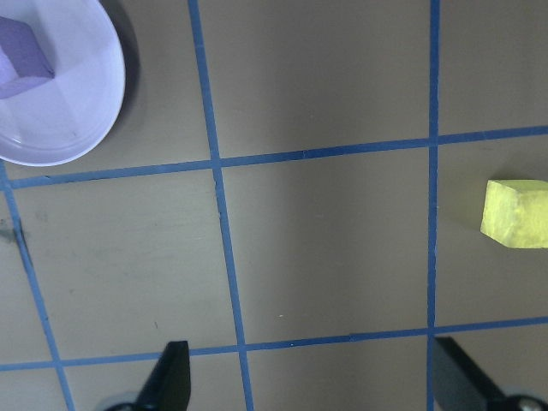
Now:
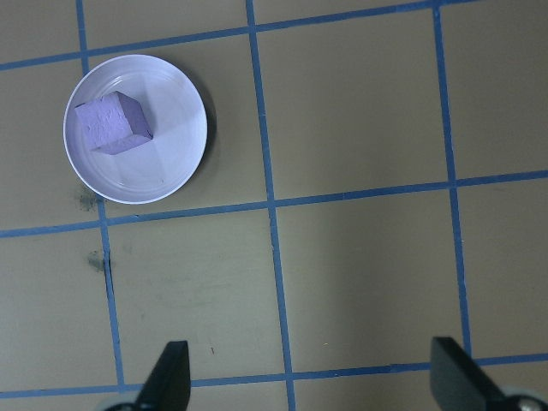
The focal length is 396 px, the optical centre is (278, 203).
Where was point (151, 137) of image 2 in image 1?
[51, 75]
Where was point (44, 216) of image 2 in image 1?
out of view
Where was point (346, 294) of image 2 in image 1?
[304, 265]
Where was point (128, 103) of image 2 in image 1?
[11, 29]
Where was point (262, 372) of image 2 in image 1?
[212, 344]
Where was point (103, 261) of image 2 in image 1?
[13, 231]
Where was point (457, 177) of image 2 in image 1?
[440, 133]
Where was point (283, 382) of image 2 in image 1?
[236, 353]
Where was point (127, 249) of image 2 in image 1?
[41, 217]
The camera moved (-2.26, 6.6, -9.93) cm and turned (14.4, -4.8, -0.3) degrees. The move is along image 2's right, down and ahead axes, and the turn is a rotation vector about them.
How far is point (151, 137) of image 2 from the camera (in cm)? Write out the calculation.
Match in image 1: (51, 75)
Lens distortion: small
Without the rotation = (51, 75) rotated by (-14.4, 4.8, 0.3) degrees = (103, 181)
Shift in x = 103 - 151 = -48 px
Pixels from centre = 103 - 278 = -175 px
Depth = (focal length · move right - pixels from centre · move ahead) / shift = (396 · (-2.26) - (-175) · (-9.93)) / (-48) = (-894.96 - 1737.75) / (-48) = -2632.71 / (-48) = 54.8 cm
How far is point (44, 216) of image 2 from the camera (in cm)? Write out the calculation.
Match in image 1: out of view, so can't triangulate
Depth ≈ 56.7 cm
